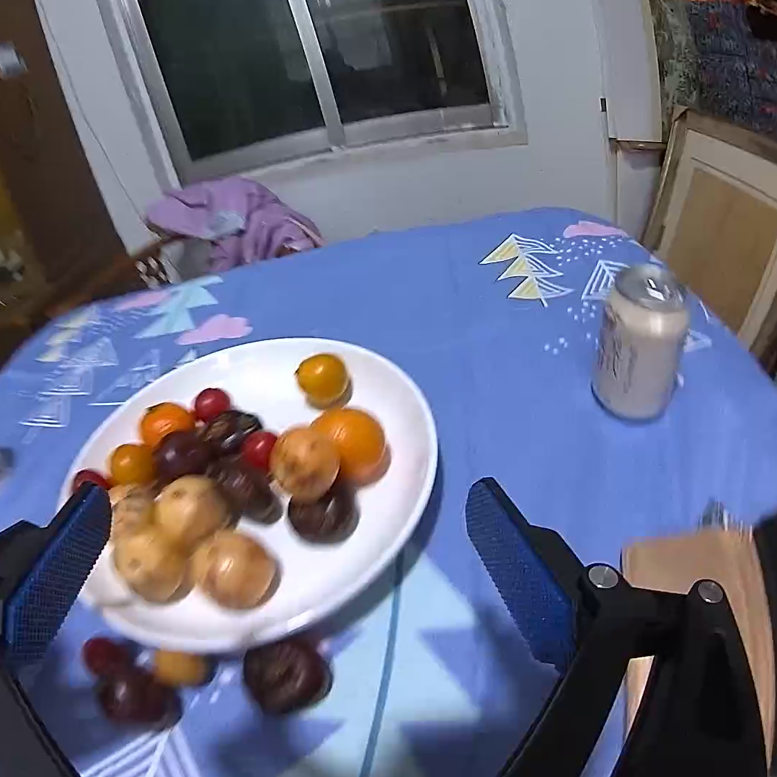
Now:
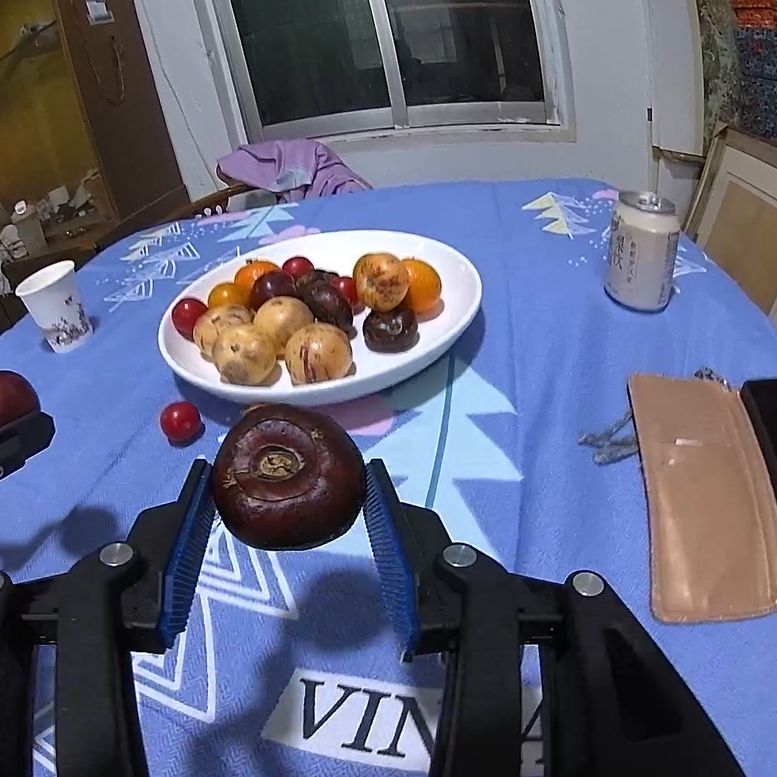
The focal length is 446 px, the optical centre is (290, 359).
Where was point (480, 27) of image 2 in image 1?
[414, 28]
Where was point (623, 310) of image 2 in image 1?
[616, 423]
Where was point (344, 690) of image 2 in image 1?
out of view
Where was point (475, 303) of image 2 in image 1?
[427, 482]
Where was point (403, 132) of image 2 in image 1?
[341, 154]
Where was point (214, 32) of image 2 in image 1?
[132, 66]
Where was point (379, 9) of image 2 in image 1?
[304, 23]
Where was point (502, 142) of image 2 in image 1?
[448, 152]
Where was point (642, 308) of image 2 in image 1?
[639, 417]
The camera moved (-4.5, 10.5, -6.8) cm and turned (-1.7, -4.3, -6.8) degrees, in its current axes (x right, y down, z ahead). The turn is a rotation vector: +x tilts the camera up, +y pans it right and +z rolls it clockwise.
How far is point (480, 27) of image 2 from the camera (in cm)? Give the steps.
Match in image 1: (414, 28)
Lens distortion: too large to triangulate
Depth by eye ≈ 105.7 cm
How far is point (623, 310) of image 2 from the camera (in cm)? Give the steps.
Match in image 1: (616, 423)
Lens distortion: too large to triangulate
Depth by eye ≈ 29.3 cm
